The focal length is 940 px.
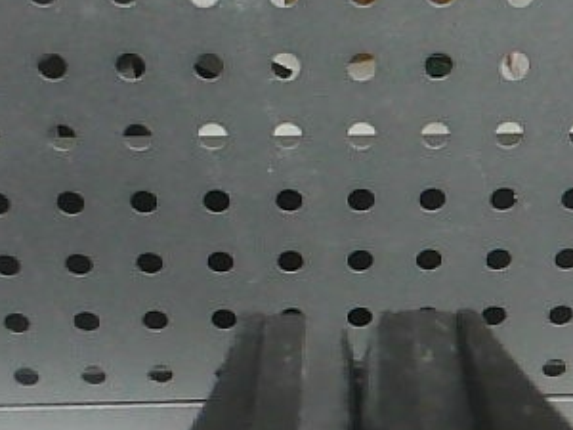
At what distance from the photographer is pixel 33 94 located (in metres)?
0.194

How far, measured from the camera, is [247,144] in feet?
0.649

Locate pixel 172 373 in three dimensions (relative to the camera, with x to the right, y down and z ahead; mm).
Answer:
(-27, 37, 232)

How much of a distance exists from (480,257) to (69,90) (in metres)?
0.095

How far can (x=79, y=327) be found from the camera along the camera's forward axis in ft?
0.739

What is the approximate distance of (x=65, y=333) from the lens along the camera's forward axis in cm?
22.6

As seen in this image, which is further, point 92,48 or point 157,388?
point 157,388

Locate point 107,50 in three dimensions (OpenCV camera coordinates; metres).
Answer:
(-0.036, -0.033, 0.189)

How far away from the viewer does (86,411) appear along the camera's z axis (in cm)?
23.8

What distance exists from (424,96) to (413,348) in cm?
9.9

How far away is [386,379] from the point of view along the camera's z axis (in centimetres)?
9.5

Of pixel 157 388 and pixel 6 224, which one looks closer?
pixel 6 224

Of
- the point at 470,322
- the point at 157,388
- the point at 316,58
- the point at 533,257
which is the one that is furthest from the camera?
the point at 157,388

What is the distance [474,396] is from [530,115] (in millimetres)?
111

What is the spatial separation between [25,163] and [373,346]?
123 mm

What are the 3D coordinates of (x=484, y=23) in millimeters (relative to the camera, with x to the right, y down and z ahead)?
(39, -38, 182)

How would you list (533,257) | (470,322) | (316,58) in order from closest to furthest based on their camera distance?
(470,322), (316,58), (533,257)

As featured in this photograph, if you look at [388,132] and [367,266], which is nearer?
[388,132]

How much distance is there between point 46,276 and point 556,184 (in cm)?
11.4

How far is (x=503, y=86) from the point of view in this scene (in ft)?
0.618

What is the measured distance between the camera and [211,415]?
0.303 ft

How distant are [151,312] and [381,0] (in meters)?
0.092

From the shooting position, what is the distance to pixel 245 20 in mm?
184
